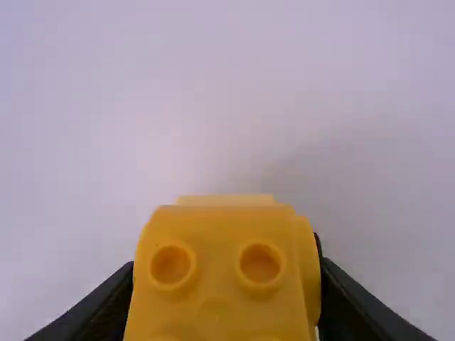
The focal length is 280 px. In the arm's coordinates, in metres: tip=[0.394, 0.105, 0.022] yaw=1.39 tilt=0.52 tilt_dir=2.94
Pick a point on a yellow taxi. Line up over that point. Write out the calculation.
Yellow taxi: at (213, 316)
Going straight down, the gripper lands at: (230, 275)
Gap right in the picture ≈ -0.004 m
Gap up in the picture ≈ 0.001 m
Picture right, in the arm's axes = (cos(yaw), sin(yaw)) = (cos(1.39), sin(1.39)) = (0.180, 0.984)
Picture up, in the arm's axes = (-sin(yaw), cos(yaw)) = (-0.984, 0.180)
Move = gap right × picture right + gap up × picture up = -0.004 × (0.180, 0.984) + 0.001 × (-0.984, 0.180) = (-0.002, -0.004) m
New position = tip + move = (0.394, 0.105) + (-0.002, -0.004) = (0.392, 0.101) m
Length of the move = √((-0.002)² + (-0.004)²) = 0.004 m
Already lined up (within 0.02 m)? 0.004 < 0.02, so yes
